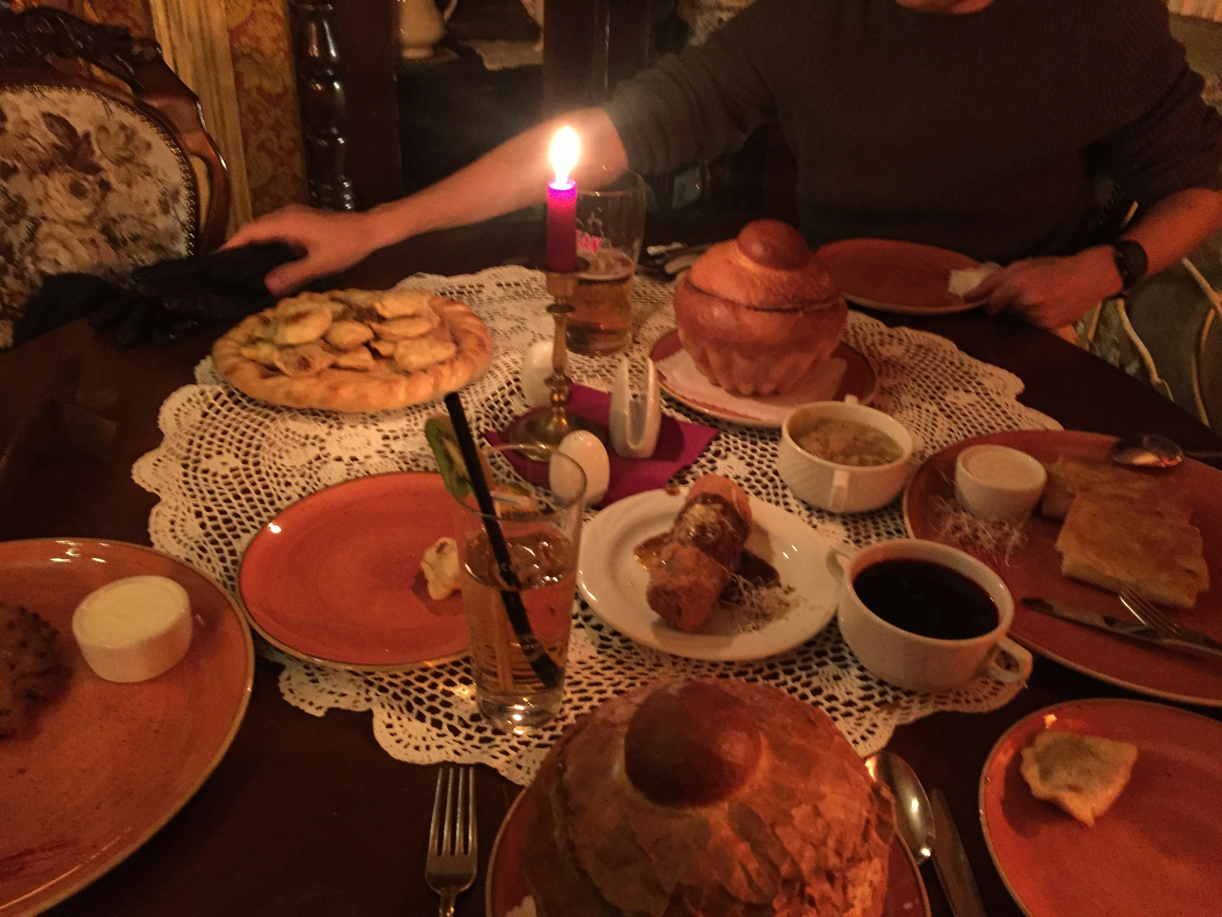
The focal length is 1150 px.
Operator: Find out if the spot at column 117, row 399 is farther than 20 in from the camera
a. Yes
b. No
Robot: a.
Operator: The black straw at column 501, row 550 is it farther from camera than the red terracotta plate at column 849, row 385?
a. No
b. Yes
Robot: a.
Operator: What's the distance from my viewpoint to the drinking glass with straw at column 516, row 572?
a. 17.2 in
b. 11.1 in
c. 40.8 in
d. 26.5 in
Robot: d.
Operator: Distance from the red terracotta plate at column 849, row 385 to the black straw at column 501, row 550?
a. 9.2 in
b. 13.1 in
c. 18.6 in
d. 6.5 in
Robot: c.
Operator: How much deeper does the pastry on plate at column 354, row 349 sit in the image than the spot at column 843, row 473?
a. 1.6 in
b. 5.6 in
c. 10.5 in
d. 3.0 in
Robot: b.
